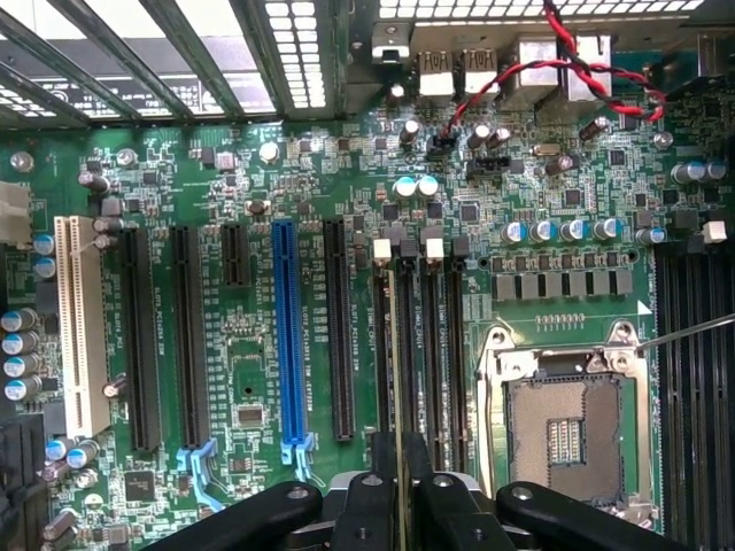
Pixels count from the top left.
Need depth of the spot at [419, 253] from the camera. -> 0.188 m
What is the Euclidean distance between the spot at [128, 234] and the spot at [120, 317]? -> 0.035 m
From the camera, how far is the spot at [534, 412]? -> 0.194 m
